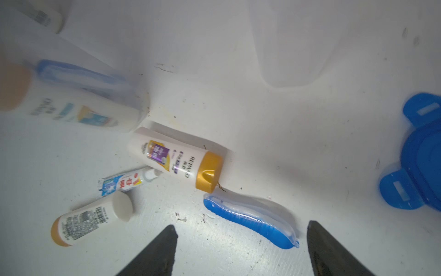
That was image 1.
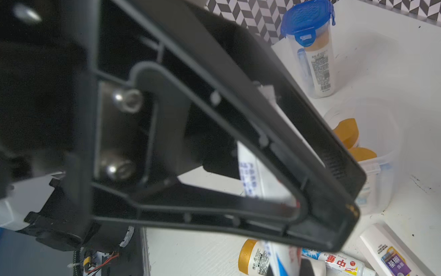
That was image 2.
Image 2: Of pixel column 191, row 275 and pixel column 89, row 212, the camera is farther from pixel column 191, row 275.
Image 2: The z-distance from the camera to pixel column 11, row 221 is 35.4 centimetres.
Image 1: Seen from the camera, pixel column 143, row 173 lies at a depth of 19.6 centimetres.
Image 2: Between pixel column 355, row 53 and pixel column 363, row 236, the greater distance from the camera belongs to pixel column 355, row 53.
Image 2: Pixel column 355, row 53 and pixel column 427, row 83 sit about 17.1 centimetres from each other.
